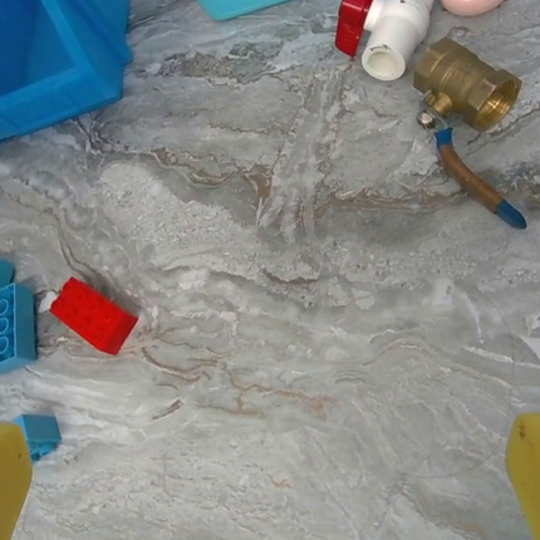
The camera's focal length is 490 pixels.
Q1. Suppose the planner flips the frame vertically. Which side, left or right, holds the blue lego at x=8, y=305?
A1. Left

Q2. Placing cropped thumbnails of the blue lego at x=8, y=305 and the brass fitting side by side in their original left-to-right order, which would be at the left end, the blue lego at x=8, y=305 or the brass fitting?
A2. The blue lego

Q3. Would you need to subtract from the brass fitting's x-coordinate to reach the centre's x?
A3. Yes

